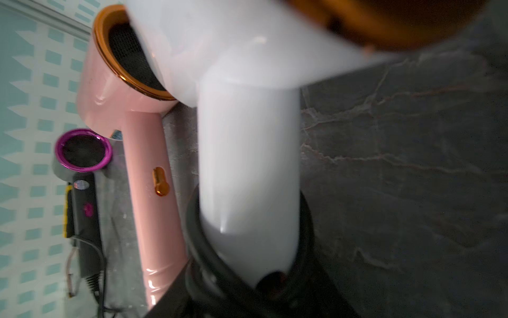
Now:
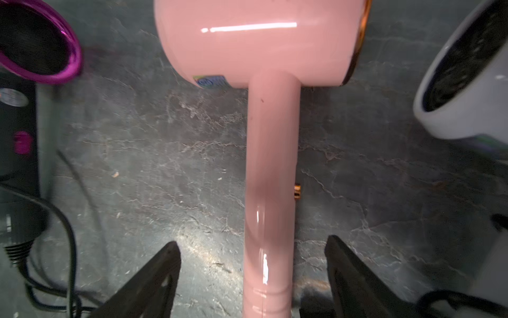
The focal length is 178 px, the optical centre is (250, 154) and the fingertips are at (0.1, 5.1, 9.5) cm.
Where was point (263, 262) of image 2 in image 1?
[141, 248]
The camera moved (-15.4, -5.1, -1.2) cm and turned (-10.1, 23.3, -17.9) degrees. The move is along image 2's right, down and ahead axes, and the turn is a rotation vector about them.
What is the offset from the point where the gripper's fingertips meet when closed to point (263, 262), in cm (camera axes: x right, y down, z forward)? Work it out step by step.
In image 1: (141, 248)
Lens distortion: small
Corrected for the turn = (141, 248) rotated by (10.1, -23.3, 17.9) degrees = (-19, 180)
Shift in x = -19 - 263 = -282 px
Pixels from centre = -19 - 250 = -269 px
Depth = (focal length * move right - pixels from centre * move ahead) / shift = (178 * (-15.4) - (-269) * (-1.2)) / (-282) = (-2741.2 - 322.8) / (-282) = -3064 / (-282) = 10.9 cm
Right of the camera ~ 0.8 cm
Down from the camera ~ 6.2 cm
Offset = (right, down, depth) - fingertips = (0.8, 6.2, 10.9) - (0.1, 5.1, 9.5) = (0.7, 1.1, 1.4) cm
Is that point where the fingertips would close? maybe
